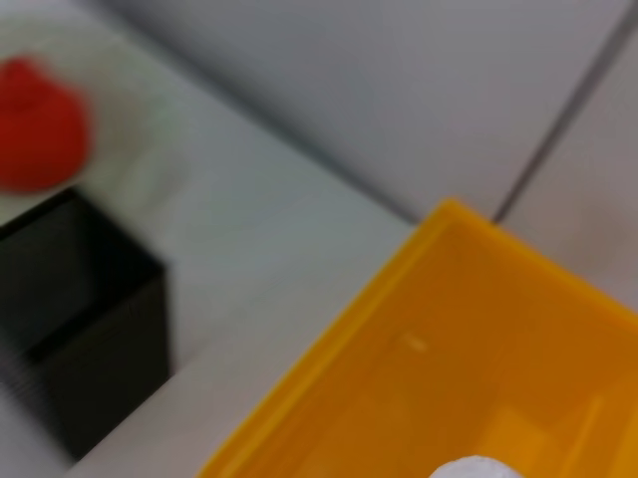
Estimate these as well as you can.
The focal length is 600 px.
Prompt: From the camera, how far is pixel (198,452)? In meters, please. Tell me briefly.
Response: The distance between the lens and pixel (198,452) is 0.336 meters.

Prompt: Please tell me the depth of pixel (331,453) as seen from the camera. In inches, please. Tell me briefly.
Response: Pixel (331,453) has a depth from the camera of 13.6 inches.

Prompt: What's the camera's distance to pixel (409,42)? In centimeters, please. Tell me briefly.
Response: Pixel (409,42) is at a depth of 38.8 centimeters.

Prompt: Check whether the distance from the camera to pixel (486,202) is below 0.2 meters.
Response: nope

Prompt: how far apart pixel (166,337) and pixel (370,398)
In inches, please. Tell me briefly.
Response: The distance of pixel (166,337) from pixel (370,398) is about 5.1 inches.

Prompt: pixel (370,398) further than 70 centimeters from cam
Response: nope

